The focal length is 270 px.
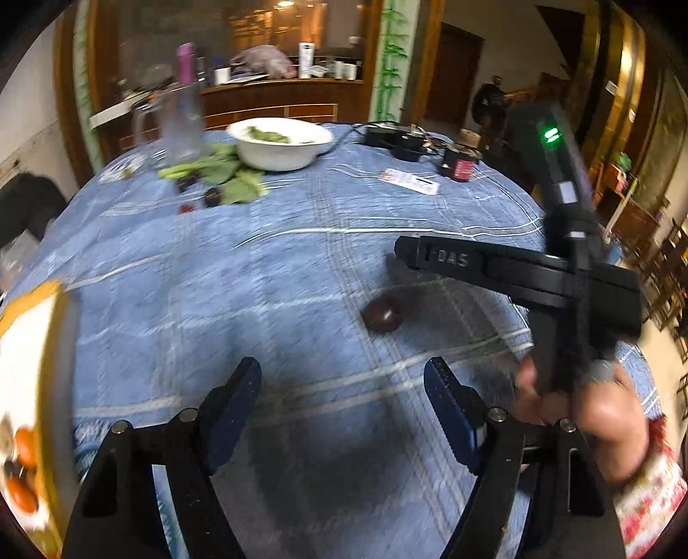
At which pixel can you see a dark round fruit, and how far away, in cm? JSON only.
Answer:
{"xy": [382, 315], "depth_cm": 17.8}

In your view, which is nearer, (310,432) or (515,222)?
(310,432)

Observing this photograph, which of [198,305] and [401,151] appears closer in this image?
[198,305]

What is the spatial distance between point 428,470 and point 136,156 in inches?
26.98

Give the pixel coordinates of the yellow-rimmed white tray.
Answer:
(26, 344)

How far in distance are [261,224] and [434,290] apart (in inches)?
6.93

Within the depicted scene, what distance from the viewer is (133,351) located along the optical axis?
0.15 metres

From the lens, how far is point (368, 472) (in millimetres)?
125

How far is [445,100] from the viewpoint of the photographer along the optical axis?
10.408ft

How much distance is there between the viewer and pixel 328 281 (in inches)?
8.49

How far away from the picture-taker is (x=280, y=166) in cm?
32.1

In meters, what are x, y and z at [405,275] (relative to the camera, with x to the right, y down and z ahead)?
(0.056, -0.012, 0.229)

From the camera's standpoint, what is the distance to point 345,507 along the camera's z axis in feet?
0.36

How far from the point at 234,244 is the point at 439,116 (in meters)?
4.49

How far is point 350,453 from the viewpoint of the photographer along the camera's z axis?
0.433 ft

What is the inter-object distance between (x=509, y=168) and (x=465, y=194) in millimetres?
2733

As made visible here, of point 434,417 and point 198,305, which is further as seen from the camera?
point 198,305

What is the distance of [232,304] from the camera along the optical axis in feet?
0.62

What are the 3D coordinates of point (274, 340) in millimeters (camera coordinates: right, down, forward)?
(-47, 35, 176)
